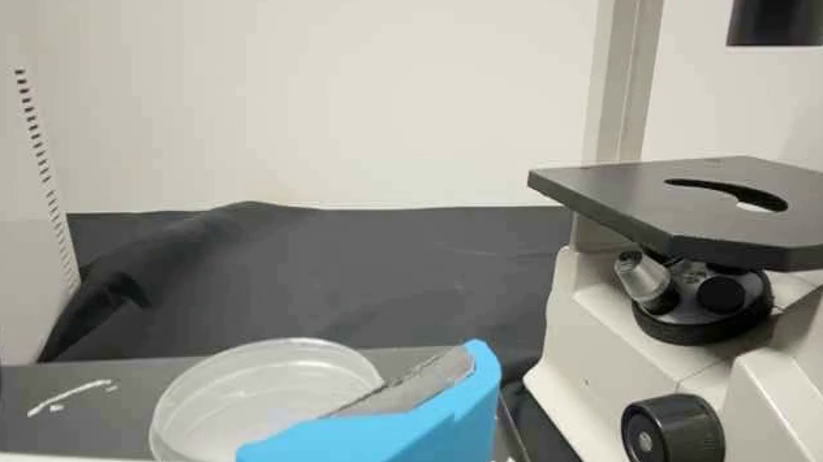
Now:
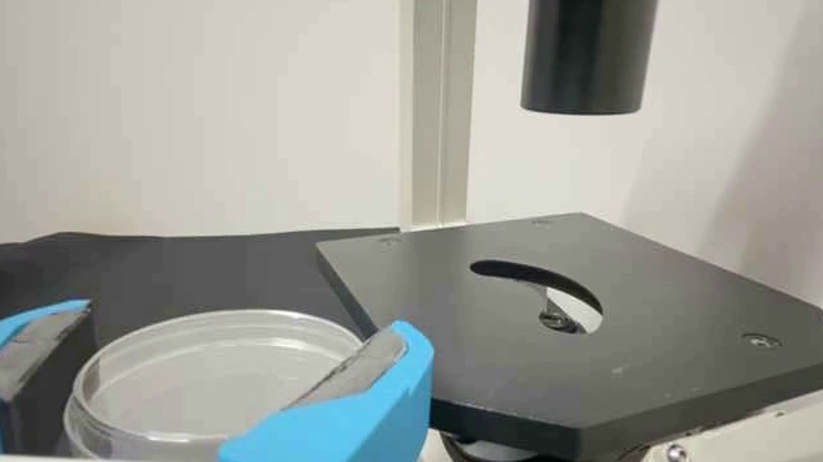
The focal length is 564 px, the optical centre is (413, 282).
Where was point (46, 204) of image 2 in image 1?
[232, 178]
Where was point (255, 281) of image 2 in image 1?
[411, 242]
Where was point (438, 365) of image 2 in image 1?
[668, 223]
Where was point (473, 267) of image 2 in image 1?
[667, 181]
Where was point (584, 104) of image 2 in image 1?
[788, 34]
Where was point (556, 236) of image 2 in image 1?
[731, 167]
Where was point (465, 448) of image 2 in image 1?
[658, 317]
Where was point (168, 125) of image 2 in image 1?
[335, 110]
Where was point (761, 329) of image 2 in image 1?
out of view
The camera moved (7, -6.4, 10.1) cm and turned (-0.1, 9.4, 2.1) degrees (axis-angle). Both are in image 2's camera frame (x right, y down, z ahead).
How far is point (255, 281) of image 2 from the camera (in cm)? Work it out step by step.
Match in image 1: (411, 242)
Lens distortion: small
With the camera's turn undone = (411, 242) rotated by (0.1, -9.4, -2.1) degrees = (316, 242)
Shift in x = 316 - 255 = 61 px
Pixels from centre = 316 - 413 = -97 px
Depth = (focal length · move right - pixels from centre · move ahead) / shift = (564 · 7 - (-97) · 10.1) / 61 = (3948 - (-979.7)) / 61 = 4927.7 / 61 = 80.8 cm
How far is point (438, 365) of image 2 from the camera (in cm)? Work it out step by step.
Match in image 1: (668, 223)
Lens distortion: small
With the camera's turn undone = (668, 223) rotated by (0.1, -9.4, -2.1) degrees = (561, 218)
Shift in y = 218 - 365 = -147 px
Pixels from centre = 218 - 282 = -64 px
Depth = (focal length · move down - pixels from centre · move ahead) / shift = (564 · (-6.4) - (-64) · 10.1) / (-147) = (-3609.6 - (-646.4)) / (-147) = -2963.2 / (-147) = 20.2 cm
